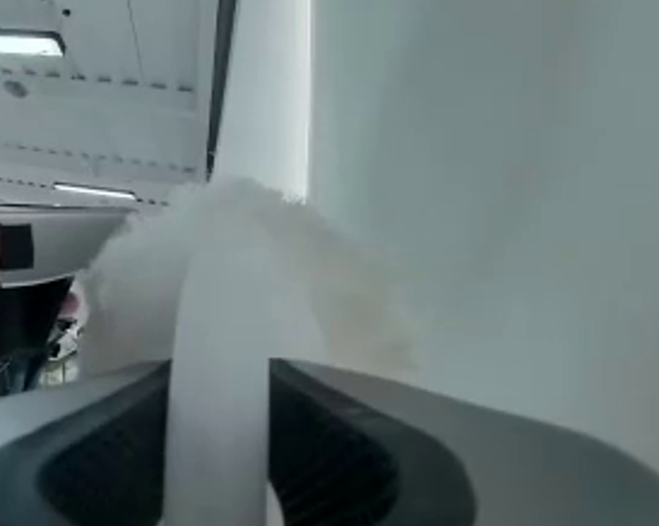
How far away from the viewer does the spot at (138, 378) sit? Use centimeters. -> 8.9 centimeters.
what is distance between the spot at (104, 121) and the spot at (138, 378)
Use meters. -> 3.545 meters.
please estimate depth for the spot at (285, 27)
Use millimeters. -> 697 millimeters.
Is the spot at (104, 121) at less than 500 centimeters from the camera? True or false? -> True.
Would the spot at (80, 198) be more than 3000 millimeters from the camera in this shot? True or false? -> True.
